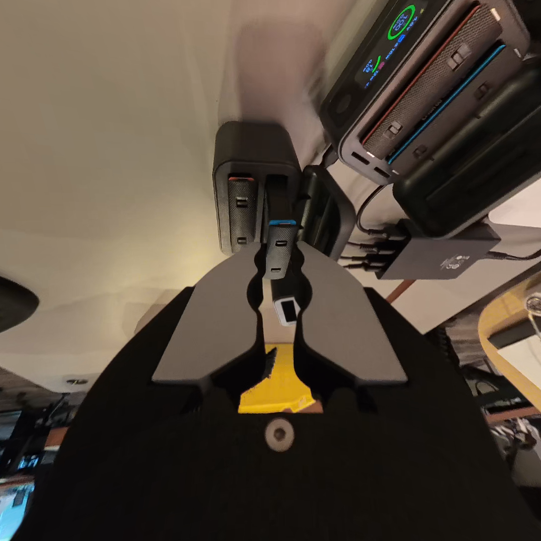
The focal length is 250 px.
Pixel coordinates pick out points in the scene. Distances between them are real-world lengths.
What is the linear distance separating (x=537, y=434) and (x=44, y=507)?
2.405m

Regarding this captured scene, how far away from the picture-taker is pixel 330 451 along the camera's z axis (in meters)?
0.048

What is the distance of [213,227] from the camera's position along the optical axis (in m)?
0.221

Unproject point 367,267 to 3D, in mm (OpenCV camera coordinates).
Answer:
(105, -3, 261)

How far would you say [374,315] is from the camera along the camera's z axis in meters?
0.082

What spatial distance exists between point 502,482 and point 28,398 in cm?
402.7

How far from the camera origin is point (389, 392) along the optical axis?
2.40 inches

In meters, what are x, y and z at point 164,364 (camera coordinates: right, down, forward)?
(-0.028, 0.025, 0.069)

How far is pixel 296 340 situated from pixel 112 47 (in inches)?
6.39

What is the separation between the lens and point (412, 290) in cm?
35.1

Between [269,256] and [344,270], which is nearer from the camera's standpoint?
[344,270]

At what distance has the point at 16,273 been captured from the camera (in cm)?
24.6

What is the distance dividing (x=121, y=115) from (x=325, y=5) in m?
0.123

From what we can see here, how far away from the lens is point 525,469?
163.22 inches

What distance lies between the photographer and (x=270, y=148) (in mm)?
130

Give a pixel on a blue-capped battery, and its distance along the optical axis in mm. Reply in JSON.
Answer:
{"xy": [279, 249], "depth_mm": 129}

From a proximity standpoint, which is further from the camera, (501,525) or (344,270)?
(344,270)

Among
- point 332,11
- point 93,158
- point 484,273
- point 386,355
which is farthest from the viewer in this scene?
point 484,273
